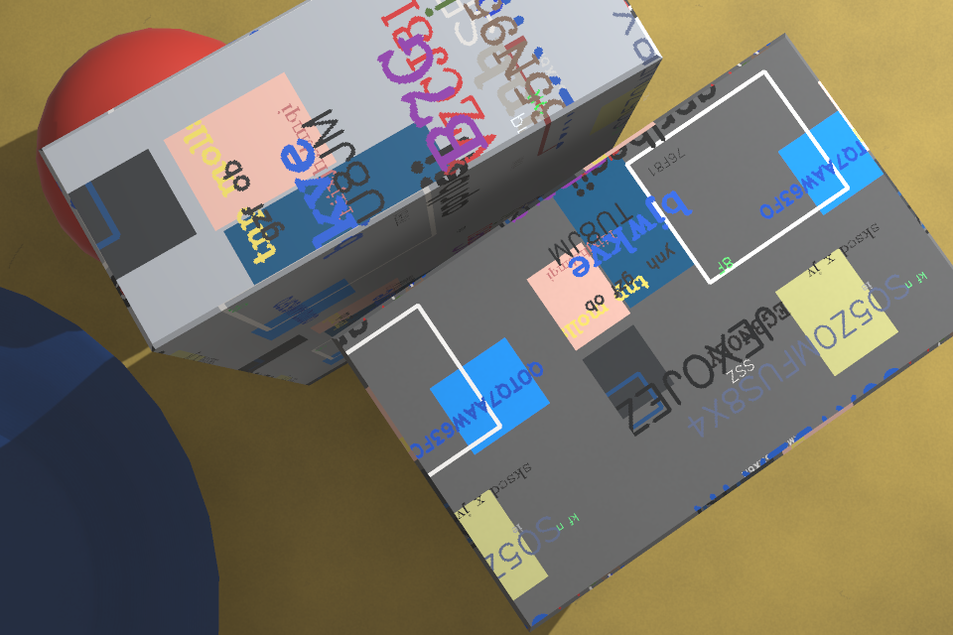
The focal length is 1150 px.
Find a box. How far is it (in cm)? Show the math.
Pixel: (340, 163)
Endpoints: (121, 297), (633, 9)
Span in the image = sqrt((633 - 121)**2 + (297 - 9)**2) = 587 px
Actual span ~ 9.1 cm
Depth = focal length * actual span / span in the image = 1150 * 9.1 / 587 = 17.8 cm
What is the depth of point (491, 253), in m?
0.20
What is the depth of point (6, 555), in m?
0.34
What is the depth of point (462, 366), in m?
0.20
